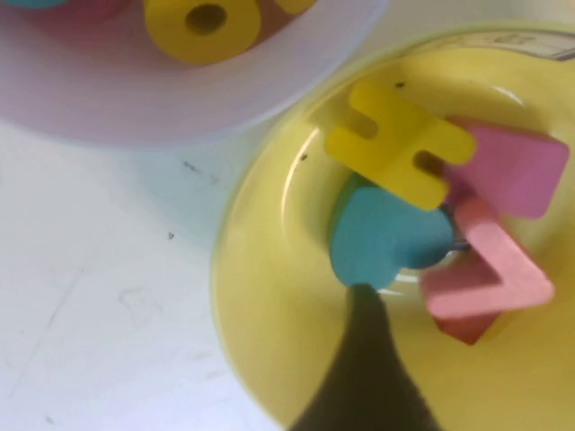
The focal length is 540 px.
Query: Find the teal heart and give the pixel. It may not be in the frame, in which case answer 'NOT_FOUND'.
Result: [387, 235]
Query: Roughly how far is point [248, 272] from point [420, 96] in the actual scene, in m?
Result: 0.070 m
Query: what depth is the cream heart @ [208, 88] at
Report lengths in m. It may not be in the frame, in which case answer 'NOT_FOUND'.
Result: NOT_FOUND
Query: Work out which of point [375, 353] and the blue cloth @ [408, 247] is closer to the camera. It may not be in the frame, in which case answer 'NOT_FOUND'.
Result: NOT_FOUND
